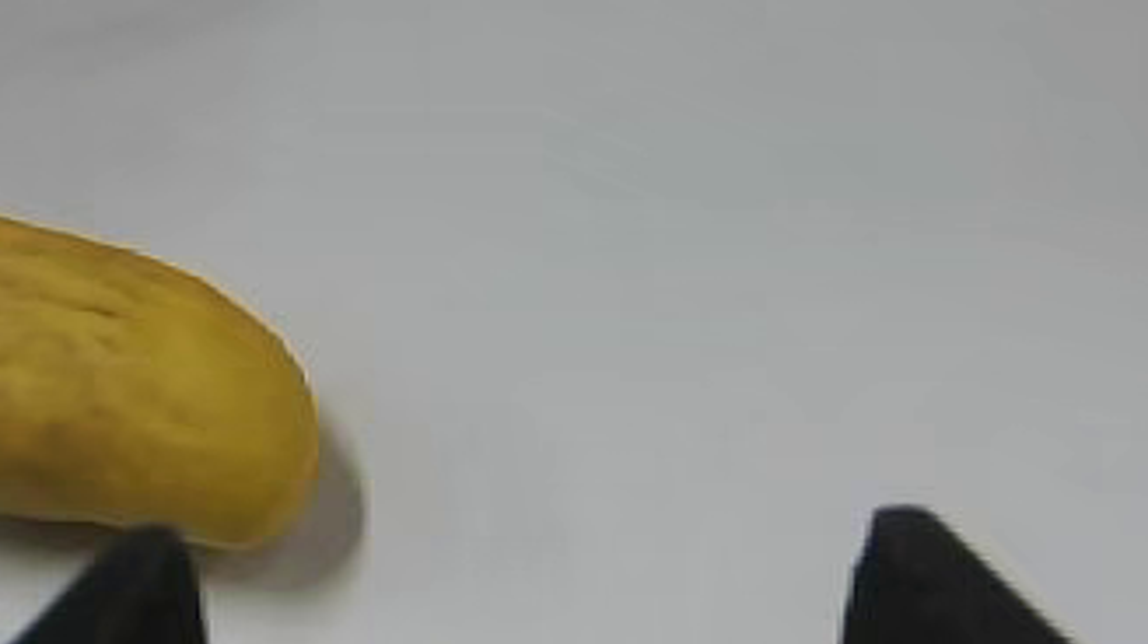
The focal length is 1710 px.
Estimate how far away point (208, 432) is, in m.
0.330
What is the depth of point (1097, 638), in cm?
35.1
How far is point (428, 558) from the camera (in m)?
0.360
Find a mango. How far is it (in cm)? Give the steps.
Position in the image: (19, 369)
Opposite edges: (40, 519), (76, 238)
Size in pixels = √((76 - 40)² + (519 - 238)²) = 283 px
Actual size ≈ 5.7 cm
Distance from the camera = focal length · actual size / size in pixels = 1710 · 5.7 / 283 = 34.4 cm
